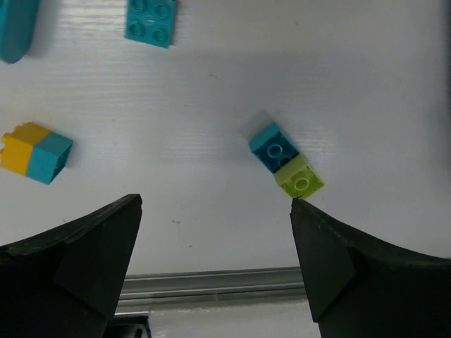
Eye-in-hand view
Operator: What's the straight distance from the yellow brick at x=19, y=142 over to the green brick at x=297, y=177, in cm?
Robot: About 22.7 cm.
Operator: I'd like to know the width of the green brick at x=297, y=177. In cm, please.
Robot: About 3.0 cm.
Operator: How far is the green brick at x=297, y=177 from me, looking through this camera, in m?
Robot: About 0.241 m.
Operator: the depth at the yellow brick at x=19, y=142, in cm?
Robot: About 21.4 cm.
